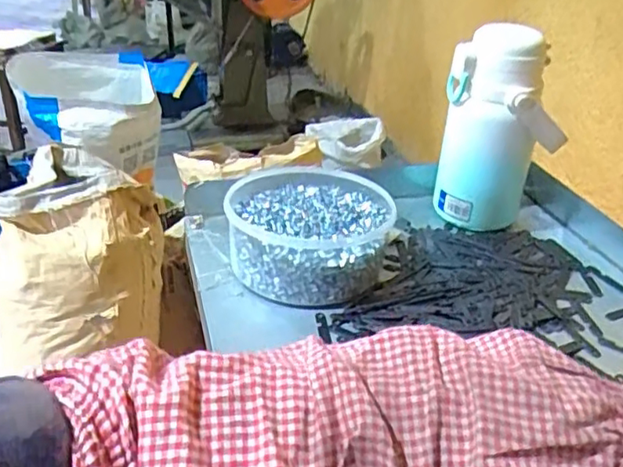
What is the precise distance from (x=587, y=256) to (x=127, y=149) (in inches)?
46.50

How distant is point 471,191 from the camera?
0.65m

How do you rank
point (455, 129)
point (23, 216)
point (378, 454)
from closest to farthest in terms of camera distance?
point (378, 454)
point (455, 129)
point (23, 216)

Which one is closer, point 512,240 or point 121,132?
point 512,240

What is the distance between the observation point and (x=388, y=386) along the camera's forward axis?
0.28 m

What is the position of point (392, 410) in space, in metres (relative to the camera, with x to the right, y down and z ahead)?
(0.035, 0.076, 0.269)

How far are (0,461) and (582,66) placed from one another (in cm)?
183.2

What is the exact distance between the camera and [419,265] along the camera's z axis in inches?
23.72

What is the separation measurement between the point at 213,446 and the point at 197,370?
0.109 feet

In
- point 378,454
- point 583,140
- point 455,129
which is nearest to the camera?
point 378,454

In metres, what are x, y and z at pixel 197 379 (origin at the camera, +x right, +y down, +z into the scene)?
(-0.048, 0.061, 0.263)

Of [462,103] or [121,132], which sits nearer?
[462,103]

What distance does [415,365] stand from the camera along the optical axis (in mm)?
285

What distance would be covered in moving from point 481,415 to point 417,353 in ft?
0.14

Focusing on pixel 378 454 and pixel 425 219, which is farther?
pixel 425 219

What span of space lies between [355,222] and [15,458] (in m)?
0.38

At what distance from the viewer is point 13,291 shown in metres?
1.16

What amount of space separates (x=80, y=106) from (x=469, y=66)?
1098 mm

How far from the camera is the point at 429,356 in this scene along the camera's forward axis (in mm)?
287

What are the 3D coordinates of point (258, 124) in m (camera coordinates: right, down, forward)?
(-0.246, -0.509, 2.935)

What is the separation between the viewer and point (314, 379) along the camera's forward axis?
0.28 m

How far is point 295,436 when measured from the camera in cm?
25.6

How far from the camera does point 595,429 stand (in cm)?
26.1
